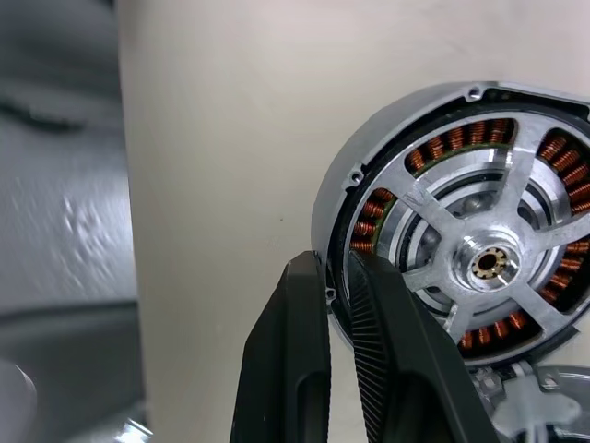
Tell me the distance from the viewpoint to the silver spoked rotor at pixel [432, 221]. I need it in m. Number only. 0.091
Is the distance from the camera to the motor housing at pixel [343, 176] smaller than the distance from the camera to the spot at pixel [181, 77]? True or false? True
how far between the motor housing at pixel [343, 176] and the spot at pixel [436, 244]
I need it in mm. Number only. 30
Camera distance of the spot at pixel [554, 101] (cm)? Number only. 9.2
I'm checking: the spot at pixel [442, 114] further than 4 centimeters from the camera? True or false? True
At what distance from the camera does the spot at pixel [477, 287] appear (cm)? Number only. 9.2
